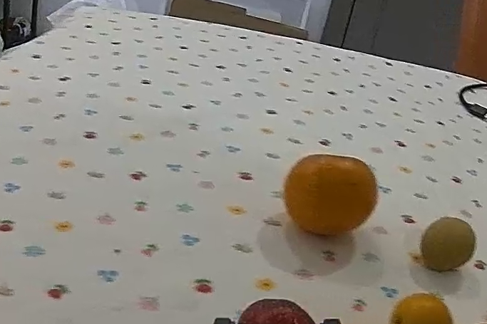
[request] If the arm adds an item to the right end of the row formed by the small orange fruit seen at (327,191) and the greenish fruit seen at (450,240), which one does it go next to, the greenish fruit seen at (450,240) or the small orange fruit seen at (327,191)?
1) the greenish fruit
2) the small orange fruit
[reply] 1
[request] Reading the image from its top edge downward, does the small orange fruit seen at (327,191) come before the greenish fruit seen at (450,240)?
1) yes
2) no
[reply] 1
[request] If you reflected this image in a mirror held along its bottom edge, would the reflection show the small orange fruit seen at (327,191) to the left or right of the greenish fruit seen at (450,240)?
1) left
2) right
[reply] 1
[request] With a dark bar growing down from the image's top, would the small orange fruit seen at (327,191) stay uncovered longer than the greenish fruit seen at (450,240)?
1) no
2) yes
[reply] 1
